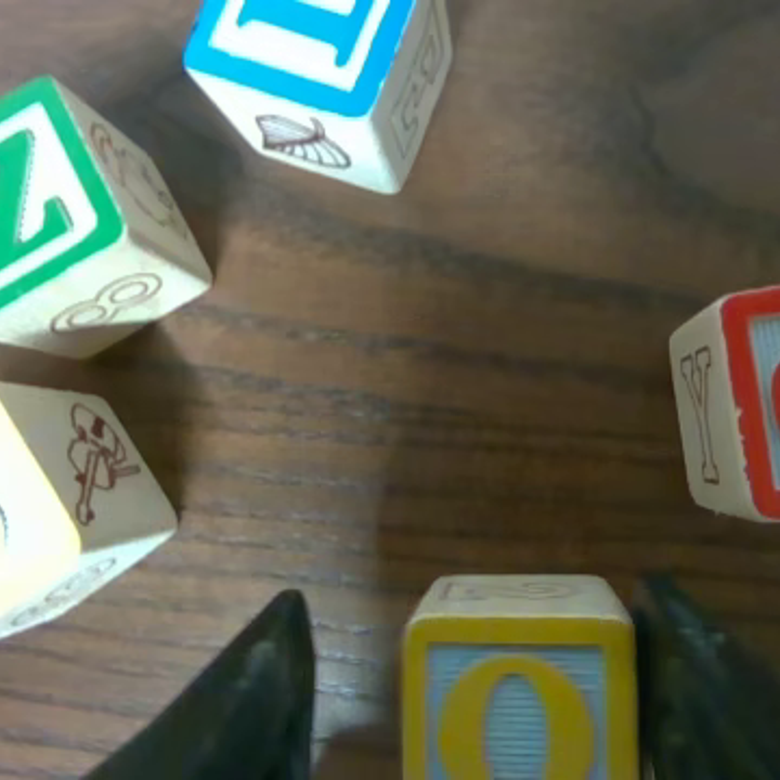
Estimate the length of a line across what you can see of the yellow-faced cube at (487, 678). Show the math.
Physical span ≈ 2.9 cm
Opposite edges: (404, 678), (635, 678)
Span in the image = 635 - 404 = 231 px
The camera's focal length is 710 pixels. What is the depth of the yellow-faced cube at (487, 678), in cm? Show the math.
Distance = focal length * physical span / span in the image = 710 * 2.9 / 231 = 8.9 cm
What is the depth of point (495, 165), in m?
0.127
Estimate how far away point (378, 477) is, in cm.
12.3
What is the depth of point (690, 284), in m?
0.122
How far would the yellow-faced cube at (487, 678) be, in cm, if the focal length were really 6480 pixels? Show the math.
Distance = focal length * physical span / span in the image = 6480 * 2.9 / 231 = 81.4 cm
